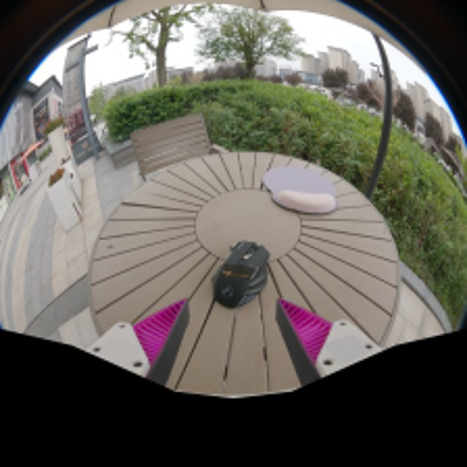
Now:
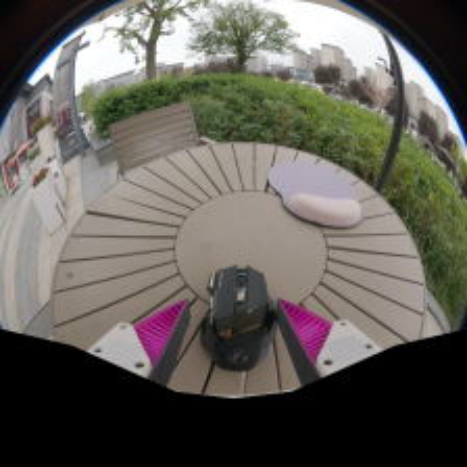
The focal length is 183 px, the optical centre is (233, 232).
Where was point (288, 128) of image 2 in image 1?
[293, 134]
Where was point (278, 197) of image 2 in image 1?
[269, 192]
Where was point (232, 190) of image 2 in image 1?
[235, 188]
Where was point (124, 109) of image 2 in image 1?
[137, 115]
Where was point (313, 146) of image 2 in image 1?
[316, 152]
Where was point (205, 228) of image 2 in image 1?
[215, 213]
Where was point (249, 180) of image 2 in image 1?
[249, 180]
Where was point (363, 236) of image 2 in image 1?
[335, 221]
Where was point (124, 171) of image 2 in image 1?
[145, 174]
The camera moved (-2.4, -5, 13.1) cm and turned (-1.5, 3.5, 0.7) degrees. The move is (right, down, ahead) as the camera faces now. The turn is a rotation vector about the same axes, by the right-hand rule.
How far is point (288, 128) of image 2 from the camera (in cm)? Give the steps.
Match in image 1: (293, 134)
Lens distortion: too large to triangulate
Depth by eye: about 160.5 cm
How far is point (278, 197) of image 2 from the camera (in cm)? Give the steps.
Match in image 1: (269, 192)
Lens distortion: small
Without the rotation = (269, 192) rotated by (1.5, -3.5, -0.7) degrees = (257, 187)
Parallax in x = 257 - 278 = -21 px
Pixels from centre = 257 - 233 = 24 px
Depth = (focal length * move right - pixels from centre * move ahead) / parallax = (183 * (-2.4) - 24 * 13.1) / (-21) = (-439.2 - 314.4) / (-21) = -753.6 / (-21) = 35.9 cm
